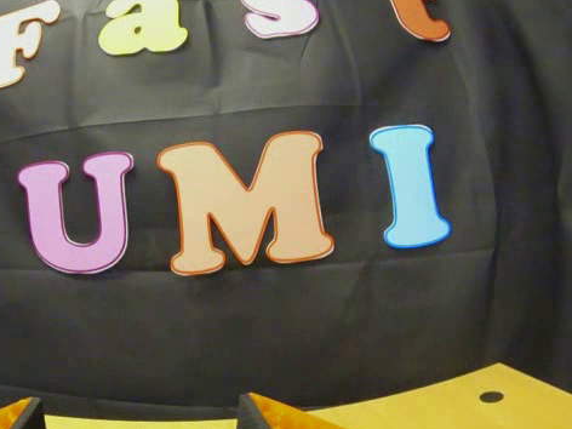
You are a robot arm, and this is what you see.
range the surface at <75, 146> to the surface at <70, 173>:
76 mm
the surface at <406, 144> depth:
799 mm
the surface at <142, 80> ↔ the surface at <406, 144> distance:
607 mm
the surface at <229, 255> ↔ the surface at <369, 365> distance:
418 mm
distance from camera to the surface at <369, 365>:
780 mm
